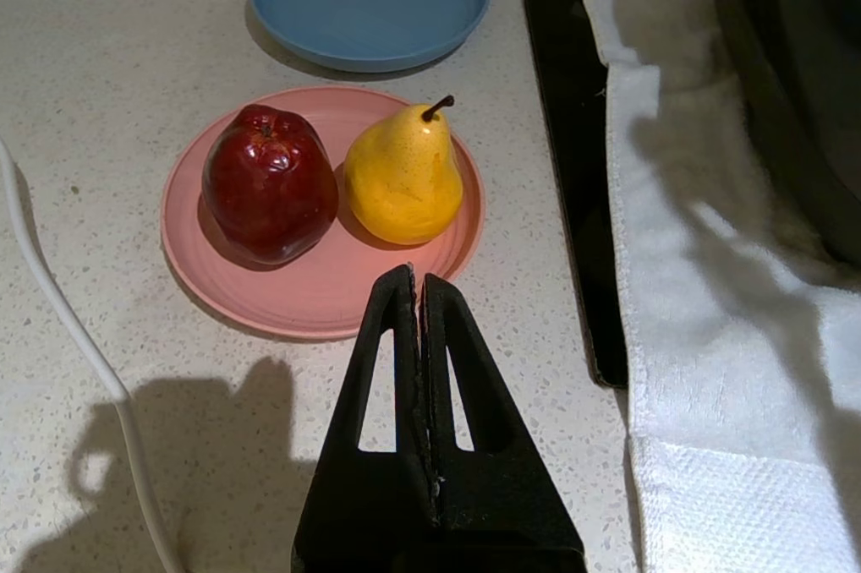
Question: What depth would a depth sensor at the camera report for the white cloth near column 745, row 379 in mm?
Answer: 294 millimeters

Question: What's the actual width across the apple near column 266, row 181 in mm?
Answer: 71 millimeters

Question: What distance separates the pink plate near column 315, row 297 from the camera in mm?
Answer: 316 millimeters

